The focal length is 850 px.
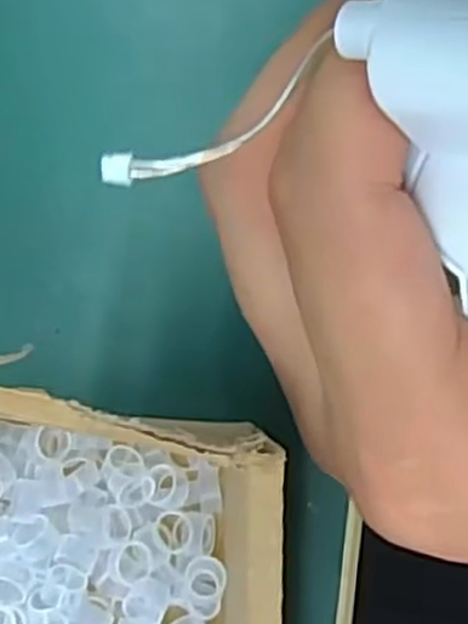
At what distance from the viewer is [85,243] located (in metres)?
0.204

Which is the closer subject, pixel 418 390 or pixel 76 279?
pixel 418 390

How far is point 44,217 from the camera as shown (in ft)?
0.673

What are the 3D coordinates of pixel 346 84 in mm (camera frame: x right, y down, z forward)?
(15, -30, 111)

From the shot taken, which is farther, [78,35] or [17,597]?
[78,35]

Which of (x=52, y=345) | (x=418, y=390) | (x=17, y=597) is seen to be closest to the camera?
(x=418, y=390)

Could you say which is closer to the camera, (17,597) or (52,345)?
(17,597)

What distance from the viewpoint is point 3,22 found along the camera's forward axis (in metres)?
0.211

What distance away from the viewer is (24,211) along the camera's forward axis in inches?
8.07

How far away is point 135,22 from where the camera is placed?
211 mm

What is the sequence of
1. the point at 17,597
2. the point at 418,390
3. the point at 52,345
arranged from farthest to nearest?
the point at 52,345 > the point at 17,597 > the point at 418,390

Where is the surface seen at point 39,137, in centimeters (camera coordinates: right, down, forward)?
(-4.9, -4.3, 20.7)

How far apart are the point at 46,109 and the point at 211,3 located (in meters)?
0.050

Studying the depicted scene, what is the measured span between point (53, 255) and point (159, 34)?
6.2 cm

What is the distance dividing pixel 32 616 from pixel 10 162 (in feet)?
0.339

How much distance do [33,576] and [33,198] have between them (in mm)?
86

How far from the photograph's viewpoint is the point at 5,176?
0.205m

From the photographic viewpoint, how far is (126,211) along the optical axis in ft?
0.674

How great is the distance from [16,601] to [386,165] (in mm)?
118

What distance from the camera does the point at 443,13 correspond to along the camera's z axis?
0.100m

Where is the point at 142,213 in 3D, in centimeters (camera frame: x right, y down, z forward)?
(-2.2, -2.4, 20.6)

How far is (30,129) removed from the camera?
20.7cm
